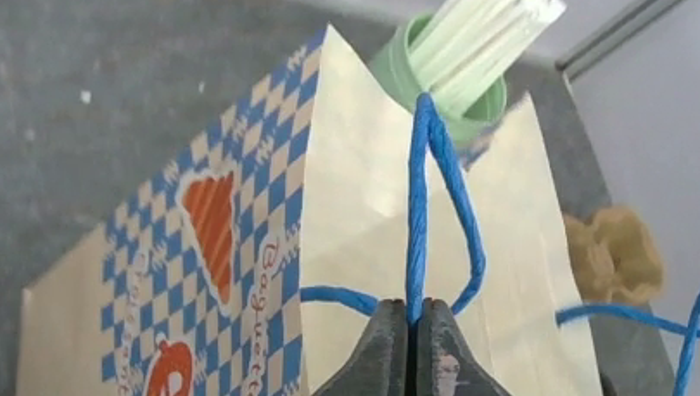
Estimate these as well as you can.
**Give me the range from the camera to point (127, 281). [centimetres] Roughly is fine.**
34 cm

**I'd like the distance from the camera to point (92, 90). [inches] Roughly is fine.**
23 in

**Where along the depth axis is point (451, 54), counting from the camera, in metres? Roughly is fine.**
0.60 m

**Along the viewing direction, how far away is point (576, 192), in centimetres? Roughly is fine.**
89 cm

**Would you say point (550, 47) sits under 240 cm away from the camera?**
yep

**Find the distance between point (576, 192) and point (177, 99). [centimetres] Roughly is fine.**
50 cm

